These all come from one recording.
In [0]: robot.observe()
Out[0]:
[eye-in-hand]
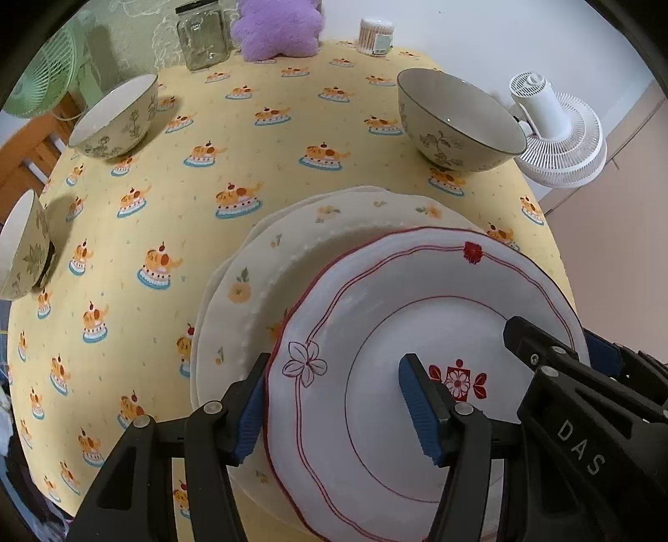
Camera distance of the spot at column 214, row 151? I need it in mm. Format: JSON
{"result_mm": 197}

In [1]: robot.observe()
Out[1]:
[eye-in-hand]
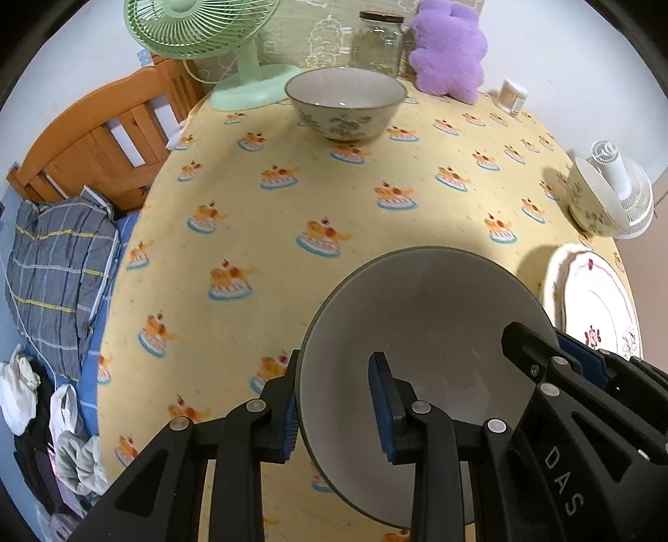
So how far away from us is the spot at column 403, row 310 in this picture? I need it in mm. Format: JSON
{"result_mm": 126}

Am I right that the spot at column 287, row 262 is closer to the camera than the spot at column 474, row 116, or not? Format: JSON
{"result": true}

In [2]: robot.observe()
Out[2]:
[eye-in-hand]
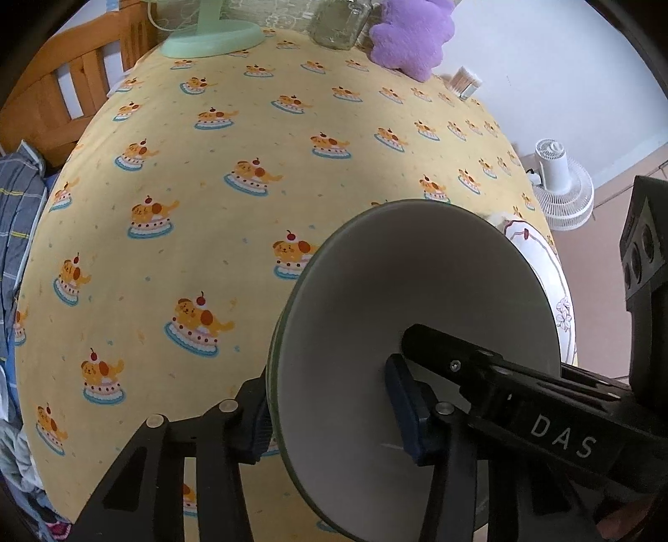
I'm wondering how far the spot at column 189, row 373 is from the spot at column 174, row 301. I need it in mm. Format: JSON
{"result_mm": 45}

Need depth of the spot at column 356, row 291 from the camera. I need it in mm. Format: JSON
{"result_mm": 102}

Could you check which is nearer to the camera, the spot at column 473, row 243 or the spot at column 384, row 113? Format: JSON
{"result": "spot at column 473, row 243"}

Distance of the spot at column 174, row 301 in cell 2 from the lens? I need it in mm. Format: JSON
{"result_mm": 137}

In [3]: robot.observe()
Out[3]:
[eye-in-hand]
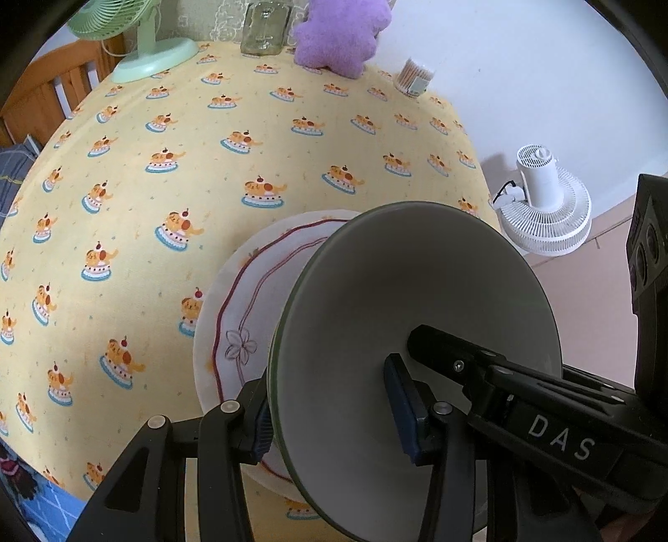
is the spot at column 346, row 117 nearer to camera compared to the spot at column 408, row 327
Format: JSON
{"result": false}

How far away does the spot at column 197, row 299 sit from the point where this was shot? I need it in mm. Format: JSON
{"result_mm": 170}

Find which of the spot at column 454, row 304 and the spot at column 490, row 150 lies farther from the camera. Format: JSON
{"result": "spot at column 490, row 150"}

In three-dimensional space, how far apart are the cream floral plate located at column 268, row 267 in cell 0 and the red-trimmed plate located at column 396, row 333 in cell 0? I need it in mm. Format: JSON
{"result_mm": 74}

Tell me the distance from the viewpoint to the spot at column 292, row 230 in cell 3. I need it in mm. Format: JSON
{"result_mm": 152}

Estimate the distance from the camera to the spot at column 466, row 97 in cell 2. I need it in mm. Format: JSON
{"result_mm": 377}

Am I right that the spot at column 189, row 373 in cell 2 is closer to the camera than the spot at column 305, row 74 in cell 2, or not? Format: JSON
{"result": true}

